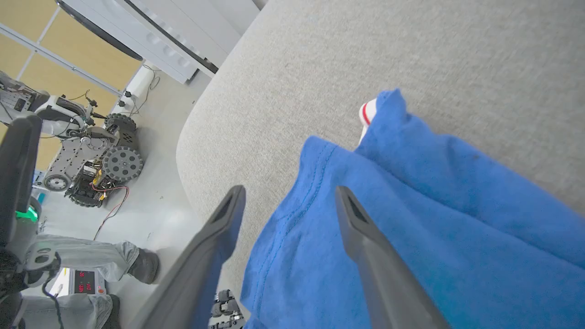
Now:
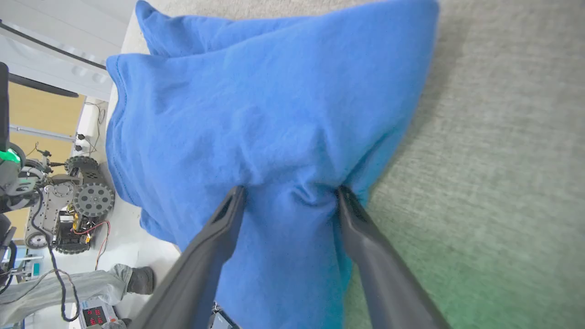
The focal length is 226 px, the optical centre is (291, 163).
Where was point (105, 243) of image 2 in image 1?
[117, 208]
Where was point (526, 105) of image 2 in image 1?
out of view
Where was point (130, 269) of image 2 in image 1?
[137, 251]
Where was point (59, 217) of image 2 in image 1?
[83, 167]
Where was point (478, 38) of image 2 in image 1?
out of view
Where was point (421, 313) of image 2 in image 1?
on the gripper
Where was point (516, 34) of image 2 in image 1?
out of view
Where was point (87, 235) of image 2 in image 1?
[104, 193]
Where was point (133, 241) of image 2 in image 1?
[148, 218]
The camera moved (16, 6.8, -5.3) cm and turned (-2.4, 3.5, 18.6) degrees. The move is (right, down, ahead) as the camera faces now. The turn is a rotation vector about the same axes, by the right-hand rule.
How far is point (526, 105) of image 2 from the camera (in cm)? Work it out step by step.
Same point in image 1: out of view, so can't triangulate
Depth by eye ≈ 7.0 cm
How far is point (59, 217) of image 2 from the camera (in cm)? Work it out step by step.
Same point in image 1: (83, 167)
Lens distortion: too large to triangulate
Depth by eye ≈ 157.8 cm
